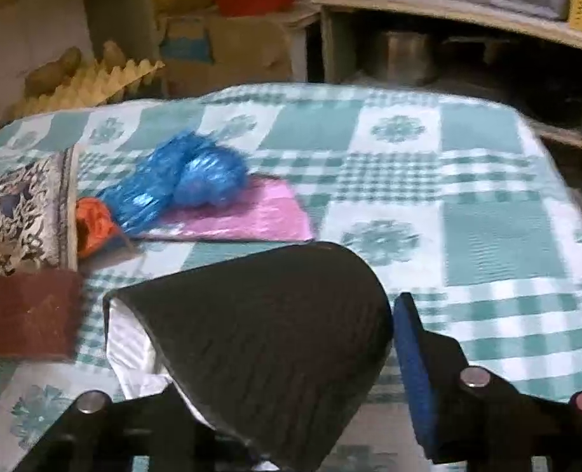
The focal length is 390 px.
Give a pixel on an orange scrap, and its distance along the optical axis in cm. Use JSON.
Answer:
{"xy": [96, 223], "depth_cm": 23.6}

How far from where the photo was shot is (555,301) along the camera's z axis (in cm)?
18.2

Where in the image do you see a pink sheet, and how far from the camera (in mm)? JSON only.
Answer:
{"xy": [248, 220], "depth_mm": 254}

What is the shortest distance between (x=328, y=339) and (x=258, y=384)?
0.023 metres

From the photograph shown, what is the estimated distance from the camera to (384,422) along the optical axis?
0.156 metres

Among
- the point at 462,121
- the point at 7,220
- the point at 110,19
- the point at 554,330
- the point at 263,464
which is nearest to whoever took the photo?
the point at 263,464

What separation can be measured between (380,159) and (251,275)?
23.5 cm

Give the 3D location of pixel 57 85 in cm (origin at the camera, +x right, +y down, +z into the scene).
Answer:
(-53.3, -31.5, 71.4)

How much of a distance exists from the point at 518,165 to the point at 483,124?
7.4 centimetres

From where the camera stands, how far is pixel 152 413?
6.9cm

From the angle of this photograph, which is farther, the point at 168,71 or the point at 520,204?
the point at 168,71

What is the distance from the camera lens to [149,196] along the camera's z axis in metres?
0.248

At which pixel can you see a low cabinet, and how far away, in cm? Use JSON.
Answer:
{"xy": [528, 26], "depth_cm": 47.5}

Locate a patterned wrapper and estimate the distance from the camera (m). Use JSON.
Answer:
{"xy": [26, 217], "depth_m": 0.228}

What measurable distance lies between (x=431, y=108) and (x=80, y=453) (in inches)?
15.23

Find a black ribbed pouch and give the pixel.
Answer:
(267, 350)

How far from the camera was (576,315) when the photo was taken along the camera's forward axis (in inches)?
6.71

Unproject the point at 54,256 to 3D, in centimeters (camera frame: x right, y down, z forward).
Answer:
(-15.3, 1.6, 21.9)

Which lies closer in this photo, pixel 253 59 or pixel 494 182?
pixel 494 182

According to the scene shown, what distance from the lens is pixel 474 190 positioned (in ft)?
0.866

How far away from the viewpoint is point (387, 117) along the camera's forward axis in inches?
14.05

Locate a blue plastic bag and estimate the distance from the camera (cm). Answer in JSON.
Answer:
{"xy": [191, 172], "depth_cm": 24.0}

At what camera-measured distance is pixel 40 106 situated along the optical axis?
654 mm
